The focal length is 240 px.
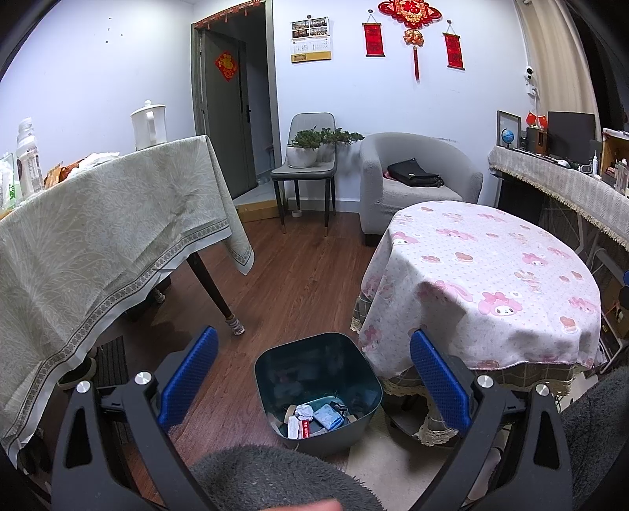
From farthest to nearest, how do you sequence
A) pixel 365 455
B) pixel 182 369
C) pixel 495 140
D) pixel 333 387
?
pixel 495 140 → pixel 333 387 → pixel 365 455 → pixel 182 369

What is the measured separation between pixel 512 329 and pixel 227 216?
65.8 cm

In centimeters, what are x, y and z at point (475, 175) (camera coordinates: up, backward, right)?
(45.2, -102.3, 86.8)

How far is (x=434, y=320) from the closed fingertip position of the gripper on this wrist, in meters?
0.24

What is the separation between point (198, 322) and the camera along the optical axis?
0.95m

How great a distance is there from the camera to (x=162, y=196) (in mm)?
437

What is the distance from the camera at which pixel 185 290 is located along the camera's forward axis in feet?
3.78

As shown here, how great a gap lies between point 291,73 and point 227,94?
1.03 meters

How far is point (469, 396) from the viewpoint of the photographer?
0.06 meters

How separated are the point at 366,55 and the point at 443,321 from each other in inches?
74.38

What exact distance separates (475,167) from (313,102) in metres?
1.26

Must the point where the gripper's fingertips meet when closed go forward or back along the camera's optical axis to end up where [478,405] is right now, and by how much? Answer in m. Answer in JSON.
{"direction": "back", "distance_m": 0.073}

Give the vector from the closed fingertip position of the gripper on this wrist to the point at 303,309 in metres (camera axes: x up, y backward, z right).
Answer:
(-0.174, -0.876, -0.039)

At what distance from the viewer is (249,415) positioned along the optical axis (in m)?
0.60

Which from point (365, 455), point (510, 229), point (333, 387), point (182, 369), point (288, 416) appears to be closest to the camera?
point (182, 369)

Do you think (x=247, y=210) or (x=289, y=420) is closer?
(x=289, y=420)

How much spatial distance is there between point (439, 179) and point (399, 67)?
0.92 meters

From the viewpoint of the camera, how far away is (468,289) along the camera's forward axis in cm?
26.3

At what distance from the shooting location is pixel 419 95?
4.404 ft

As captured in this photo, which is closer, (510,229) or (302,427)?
(510,229)

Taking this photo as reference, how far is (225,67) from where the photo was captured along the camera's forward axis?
1.88m

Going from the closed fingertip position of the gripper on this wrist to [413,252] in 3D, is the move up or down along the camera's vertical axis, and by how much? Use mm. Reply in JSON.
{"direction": "up", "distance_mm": 47}

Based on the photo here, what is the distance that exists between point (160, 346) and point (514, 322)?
110.5cm

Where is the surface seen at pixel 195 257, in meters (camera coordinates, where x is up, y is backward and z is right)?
(0.010, -0.681, -0.361)

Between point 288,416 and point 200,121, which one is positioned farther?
point 200,121

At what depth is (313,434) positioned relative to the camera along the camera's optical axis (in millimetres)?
531

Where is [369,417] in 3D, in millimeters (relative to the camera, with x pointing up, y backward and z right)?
(-281, -359, 101)
